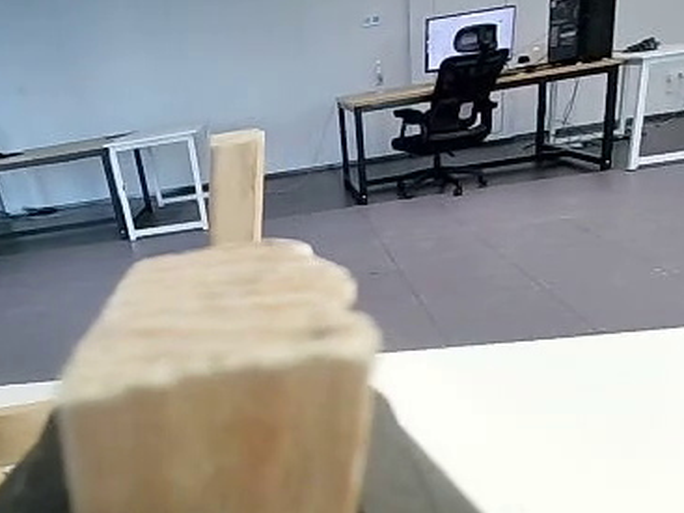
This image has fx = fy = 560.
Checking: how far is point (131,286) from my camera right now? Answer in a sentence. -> Point (131,286) has a depth from the camera of 7.4 cm.
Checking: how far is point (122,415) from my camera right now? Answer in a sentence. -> Point (122,415) has a depth from the camera of 5.0 cm.
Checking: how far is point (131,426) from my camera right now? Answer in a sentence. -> Point (131,426) has a depth from the camera of 5.1 cm.
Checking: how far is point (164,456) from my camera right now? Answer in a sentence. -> Point (164,456) has a depth from the camera of 5.2 cm.
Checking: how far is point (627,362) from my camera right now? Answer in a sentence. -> Point (627,362) has a depth from the camera of 43.1 cm.
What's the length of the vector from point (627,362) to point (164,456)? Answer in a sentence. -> As the crow flies, point (627,362) to point (164,456) is 43.8 cm.
